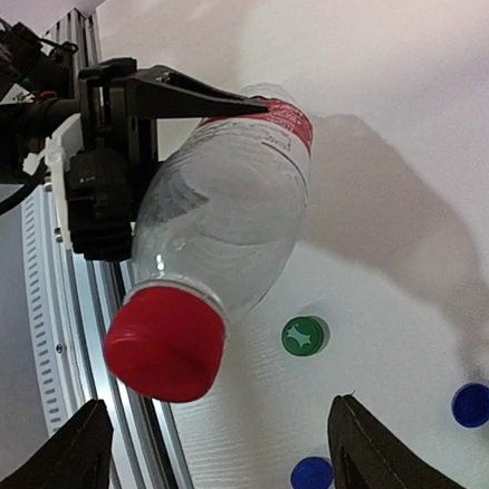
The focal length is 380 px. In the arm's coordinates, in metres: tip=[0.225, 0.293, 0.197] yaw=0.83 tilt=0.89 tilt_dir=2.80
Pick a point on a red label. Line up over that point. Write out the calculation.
Red label: pixel (284, 114)
Going straight down, the gripper lands at: (334, 379)
Gap right in the image ~ 0.008 m (measured in the arm's xy plane; from this camera angle, the point appears left of the landing spot)
Gap up in the image ~ 0.142 m
Image right, in the arm's axes = (cos(yaw), sin(yaw)) = (cos(0.83), sin(0.83)) = (0.675, 0.738)
Image up, in the arm's axes = (-sin(yaw), cos(yaw)) = (-0.738, 0.675)
Move = gap right * image right + gap up * image up = 0.008 * (0.675, 0.738) + 0.142 * (-0.738, 0.675) = (-0.099, 0.102) m
Goal = tip + move = (0.225, 0.293) + (-0.099, 0.102) = (0.126, 0.395) m
Length of the move = sqrt((-0.099)**2 + 0.102**2) = 0.142 m
Lined up before the move (within 0.02 m)? 0.142 >= 0.02, so no
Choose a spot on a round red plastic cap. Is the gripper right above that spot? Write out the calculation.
Round red plastic cap: pixel (166, 336)
Going straight down, the gripper lands at: (334, 379)
Gap right in the image ~ -0.004 m
Gap up in the image ~ 0.022 m
Image right, in the arm's axes = (cos(yaw), sin(yaw)) = (cos(0.83), sin(0.83)) = (0.675, 0.738)
Image up, in the arm's axes = (-sin(yaw), cos(yaw)) = (-0.738, 0.675)
Move = gap right * image right + gap up * image up = -0.004 * (0.675, 0.738) + 0.022 * (-0.738, 0.675) = (-0.019, 0.012) m
Goal = tip + move = (0.225, 0.293) + (-0.019, 0.012) = (0.206, 0.305) m
Length of the move = sqrt((-0.019)**2 + 0.012**2) = 0.022 m
Lined up (within 0.02 m)? 0.022 >= 0.02, so no
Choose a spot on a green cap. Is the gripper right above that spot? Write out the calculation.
Green cap: pixel (304, 336)
Going straight down, the gripper lands at: (334, 379)
Gap right in the image ~ -0.018 m
Gap up in the image ~ 0.033 m
Image right, in the arm's axes = (cos(yaw), sin(yaw)) = (cos(0.83), sin(0.83)) = (0.675, 0.738)
Image up, in the arm's axes = (-sin(yaw), cos(yaw)) = (-0.738, 0.675)
Move = gap right * image right + gap up * image up = -0.018 * (0.675, 0.738) + 0.033 * (-0.738, 0.675) = (-0.037, 0.009) m
Goal = tip + move = (0.225, 0.293) + (-0.037, 0.009) = (0.188, 0.302) m
Length of the move = sqrt((-0.037)**2 + 0.009**2) = 0.038 m
Lined up (within 0.02 m)? 0.038 >= 0.02, so no
